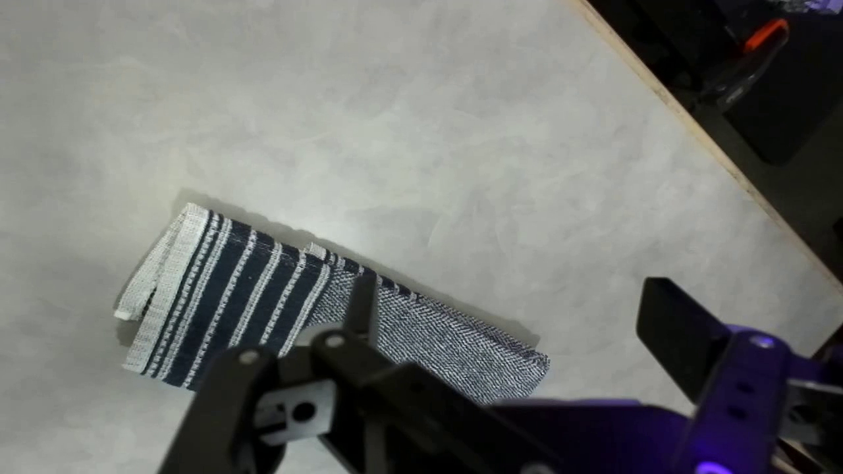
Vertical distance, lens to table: 34.3 centimetres
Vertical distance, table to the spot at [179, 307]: 1.8 centimetres
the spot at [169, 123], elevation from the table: 0.0 centimetres
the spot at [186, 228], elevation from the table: 1.9 centimetres
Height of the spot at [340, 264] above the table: 1.9 centimetres
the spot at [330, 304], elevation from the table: 2.7 centimetres
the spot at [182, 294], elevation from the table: 1.7 centimetres
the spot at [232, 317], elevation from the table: 2.1 centimetres
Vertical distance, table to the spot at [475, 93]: 0.0 centimetres
